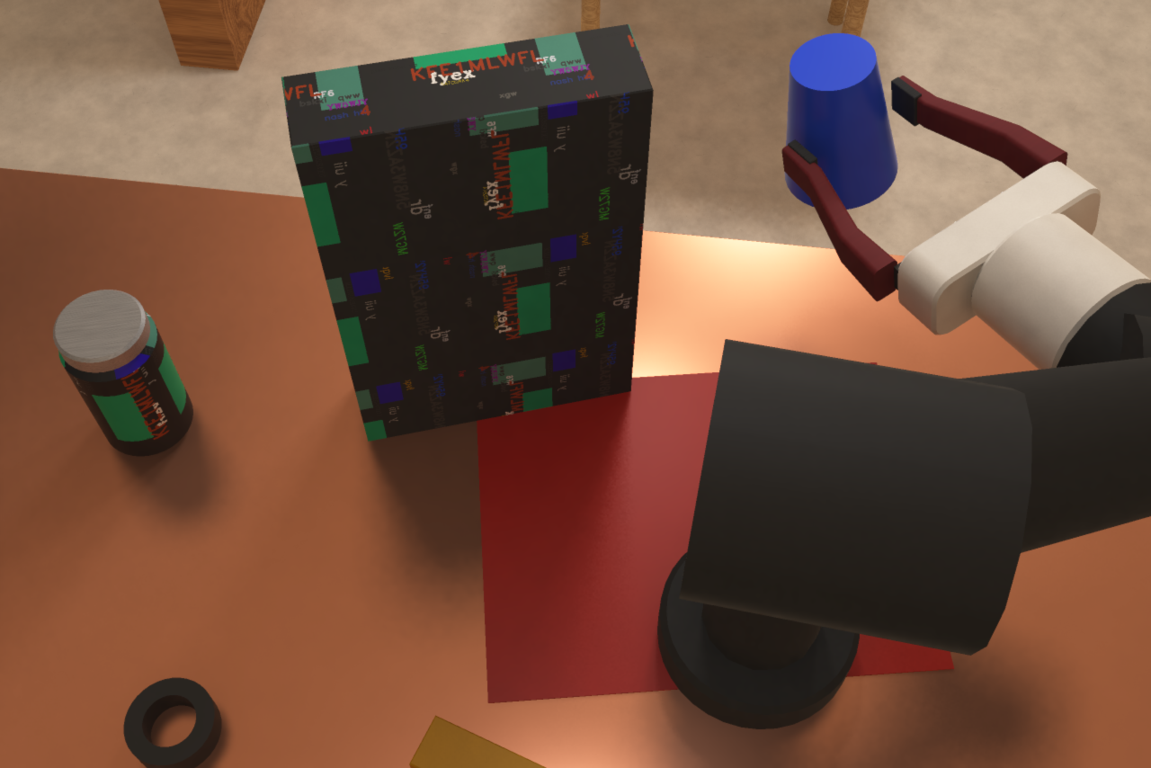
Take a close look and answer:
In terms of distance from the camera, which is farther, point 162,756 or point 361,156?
point 162,756

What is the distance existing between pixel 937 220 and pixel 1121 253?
28.5 centimetres

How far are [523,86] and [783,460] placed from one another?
332 mm

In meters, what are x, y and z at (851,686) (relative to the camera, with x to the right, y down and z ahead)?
(0.173, 0.190, 0.790)

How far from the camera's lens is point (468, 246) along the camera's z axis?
0.736 meters

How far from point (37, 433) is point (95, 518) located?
0.285ft

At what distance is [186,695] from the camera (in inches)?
30.15

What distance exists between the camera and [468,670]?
79.5 cm

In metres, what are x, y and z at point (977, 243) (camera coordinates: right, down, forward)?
(0.224, -0.078, 0.700)

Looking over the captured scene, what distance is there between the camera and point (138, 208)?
1006 mm

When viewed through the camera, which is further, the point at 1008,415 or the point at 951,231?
the point at 951,231

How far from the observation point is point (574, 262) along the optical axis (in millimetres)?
770

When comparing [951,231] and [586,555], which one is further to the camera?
[586,555]

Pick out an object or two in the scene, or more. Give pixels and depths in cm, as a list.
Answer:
- jar (123, 371): 79.7 cm

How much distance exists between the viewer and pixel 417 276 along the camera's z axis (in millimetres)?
748

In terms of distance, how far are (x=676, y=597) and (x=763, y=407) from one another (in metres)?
0.394

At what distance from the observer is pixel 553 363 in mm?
857

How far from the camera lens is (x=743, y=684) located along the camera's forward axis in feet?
2.471
